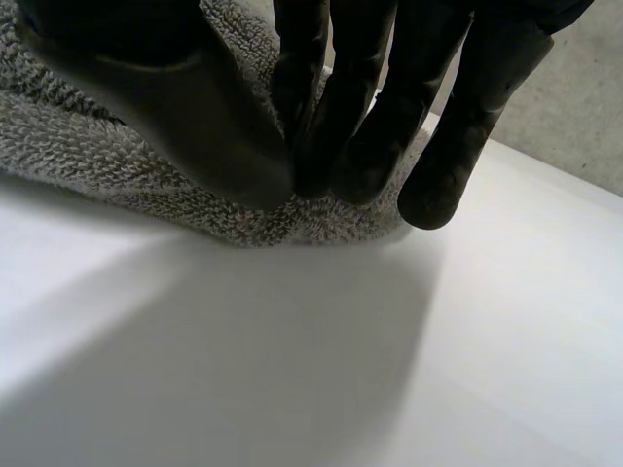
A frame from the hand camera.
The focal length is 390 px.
### Which one is more in the foreground, the spot at pixel column 520, row 102 or the spot at pixel column 556, row 186?
the spot at pixel column 556, row 186

### Given the spot at pixel column 503, row 161 and the spot at pixel column 542, row 155, return the one farther from the camera.
the spot at pixel column 542, row 155

### Tell me if the spot at pixel column 610, row 148 is beyond 50 inches from the camera. (Y/N)
N

### what is distance of the spot at pixel column 603, row 118 to the camera
roughly 20.1 inches

### Q: distance between the spot at pixel column 556, row 186 and the spot at pixel column 503, row 161?
roughly 2.6 inches

### What distance separates the spot at pixel column 578, row 121 from the camera?
roughly 20.5 inches

### Tell me how far it is between the spot at pixel column 603, row 118 and the spot at pixel column 520, row 102.
roughly 4.1 inches

